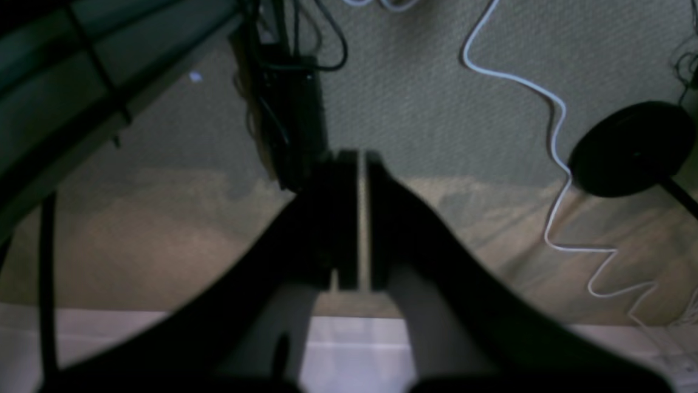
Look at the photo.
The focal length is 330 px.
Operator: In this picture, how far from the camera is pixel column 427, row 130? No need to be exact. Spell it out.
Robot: twenty-five inches
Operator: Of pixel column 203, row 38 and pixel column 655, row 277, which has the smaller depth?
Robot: pixel column 203, row 38
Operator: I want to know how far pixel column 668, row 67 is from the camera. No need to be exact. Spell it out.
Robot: twenty-two inches
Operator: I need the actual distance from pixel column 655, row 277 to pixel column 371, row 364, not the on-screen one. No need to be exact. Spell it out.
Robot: thirty-four inches
